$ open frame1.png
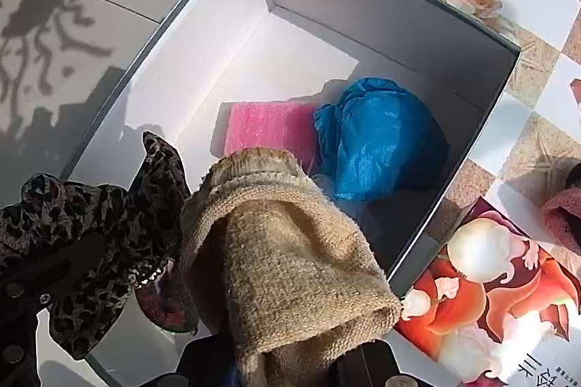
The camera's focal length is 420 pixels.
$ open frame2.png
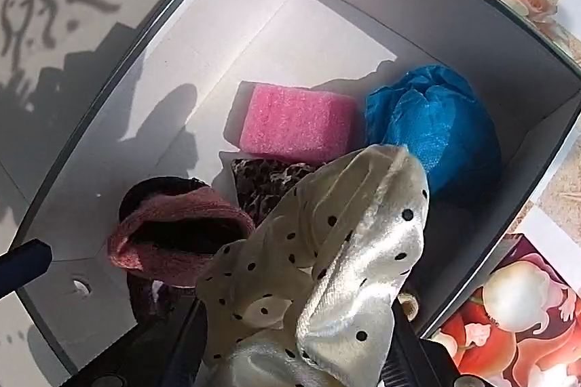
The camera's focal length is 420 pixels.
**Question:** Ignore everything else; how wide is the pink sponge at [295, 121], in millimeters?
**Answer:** 48 mm

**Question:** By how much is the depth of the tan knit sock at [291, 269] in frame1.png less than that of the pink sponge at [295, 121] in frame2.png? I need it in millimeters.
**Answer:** 168 mm

